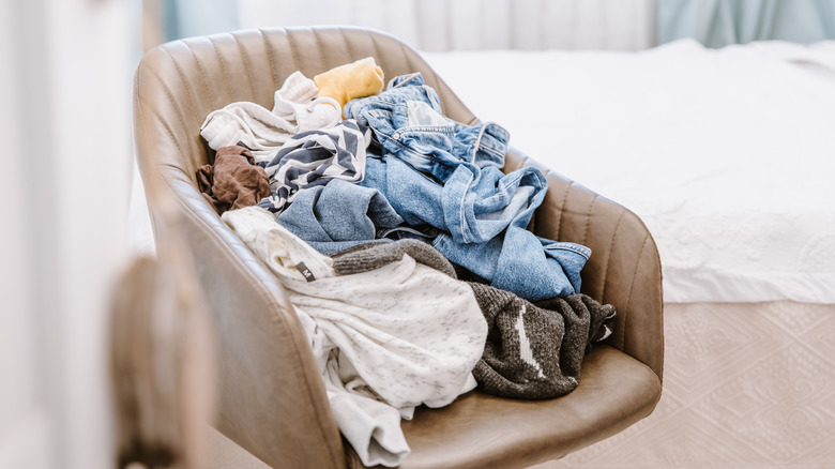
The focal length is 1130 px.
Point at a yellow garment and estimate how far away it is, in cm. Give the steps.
Location: (350, 80)
Endpoints: (319, 88), (382, 74)
Size in the image = √((382 − 319)² + (88 − 74)²) = 65 px
True size ≈ 9.6 cm
Distance = focal length × true size ÷ size in the image = 1130 × 9.6 ÷ 65 = 166.9 cm
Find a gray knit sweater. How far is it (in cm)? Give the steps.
Location: (513, 326)
Endpoints: (337, 253), (581, 362)
Size in the image = √((581 − 337)² + (362 − 253)²) = 267 px
True size ≈ 32.8 cm
Distance = focal length × true size ÷ size in the image = 1130 × 32.8 ÷ 267 = 138.8 cm
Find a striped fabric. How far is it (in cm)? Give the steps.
Location: (316, 162)
Endpoints: (258, 202), (370, 131)
Size in the image = √((370 − 258)² + (202 − 131)²) = 133 px
True size ≈ 18.0 cm
Distance = focal length × true size ÷ size in the image = 1130 × 18.0 ÷ 133 = 152.9 cm
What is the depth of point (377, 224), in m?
1.483
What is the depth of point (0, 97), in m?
0.709
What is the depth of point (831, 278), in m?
1.589
